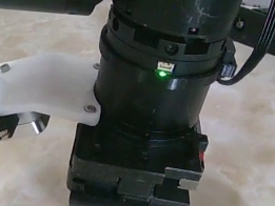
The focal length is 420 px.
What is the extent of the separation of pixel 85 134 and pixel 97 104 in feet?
0.055

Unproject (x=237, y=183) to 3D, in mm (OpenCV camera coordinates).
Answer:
(75, 61, 319)

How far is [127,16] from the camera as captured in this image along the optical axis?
0.171 m

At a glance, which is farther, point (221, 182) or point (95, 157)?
point (221, 182)

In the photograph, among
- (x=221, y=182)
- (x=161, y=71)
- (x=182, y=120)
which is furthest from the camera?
(x=221, y=182)

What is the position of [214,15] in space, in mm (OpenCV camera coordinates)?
(30, -35, 166)

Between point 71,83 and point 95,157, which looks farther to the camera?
point 71,83

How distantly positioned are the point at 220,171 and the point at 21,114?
0.588 ft

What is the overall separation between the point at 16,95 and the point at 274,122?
258 millimetres

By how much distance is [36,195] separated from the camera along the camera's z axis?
0.303 meters

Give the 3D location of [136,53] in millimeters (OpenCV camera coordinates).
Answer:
(-1, -21, 176)

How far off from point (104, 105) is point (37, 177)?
0.144 meters

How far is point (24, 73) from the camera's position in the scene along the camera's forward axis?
222 mm

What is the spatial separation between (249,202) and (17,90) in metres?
0.186

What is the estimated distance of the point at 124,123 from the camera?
199 mm

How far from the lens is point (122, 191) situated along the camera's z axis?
0.196m

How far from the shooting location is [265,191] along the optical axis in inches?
12.31

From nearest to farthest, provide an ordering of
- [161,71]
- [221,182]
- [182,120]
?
[161,71] < [182,120] < [221,182]

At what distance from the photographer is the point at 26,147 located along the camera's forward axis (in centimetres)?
34.9

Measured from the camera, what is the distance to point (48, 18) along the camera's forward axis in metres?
0.588

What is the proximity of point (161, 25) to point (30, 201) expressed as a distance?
0.188 meters

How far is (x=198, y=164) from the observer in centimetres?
19.6

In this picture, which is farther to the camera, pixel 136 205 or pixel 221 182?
pixel 221 182
